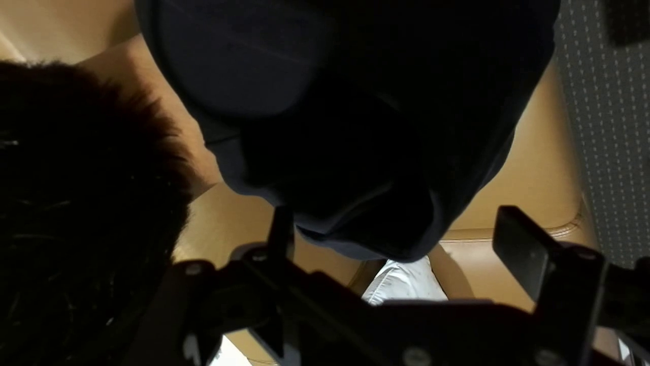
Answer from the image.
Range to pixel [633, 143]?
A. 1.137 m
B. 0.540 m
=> A. 1.137 m
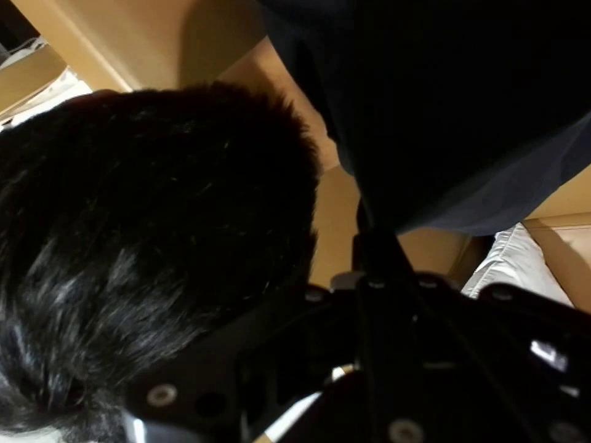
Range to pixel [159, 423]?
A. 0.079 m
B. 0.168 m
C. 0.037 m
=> A. 0.079 m
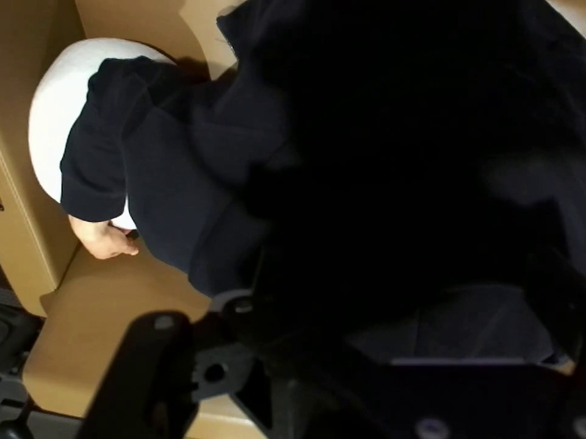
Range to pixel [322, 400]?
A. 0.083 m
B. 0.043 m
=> A. 0.083 m
